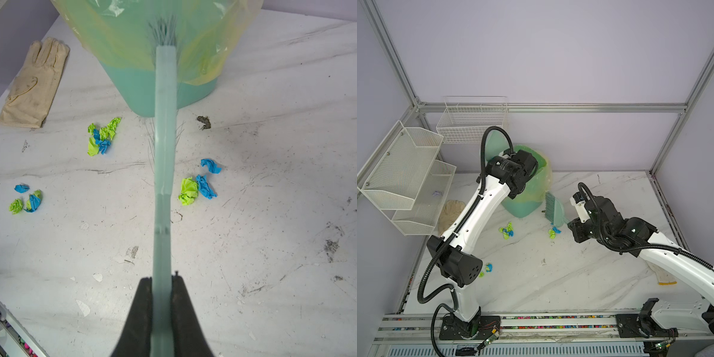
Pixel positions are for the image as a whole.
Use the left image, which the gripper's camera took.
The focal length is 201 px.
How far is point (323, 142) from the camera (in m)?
0.313
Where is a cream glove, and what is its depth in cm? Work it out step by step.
Location: (34, 83)
Edges: (18, 126), (54, 38)
Size in pixels = sqrt((54 - 18)^2 + (126 - 38)^2) = 95 px
Actual size ≈ 24.2 cm
Distance = focal length * actual size / size in pixels = 201 * 24.2 / 95 = 51.2 cm
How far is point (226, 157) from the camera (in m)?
0.340
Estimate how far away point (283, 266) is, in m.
0.275
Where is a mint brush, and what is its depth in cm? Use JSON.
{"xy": [164, 155], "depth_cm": 9.3}
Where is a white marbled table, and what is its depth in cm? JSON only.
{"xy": [310, 185], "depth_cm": 29.9}
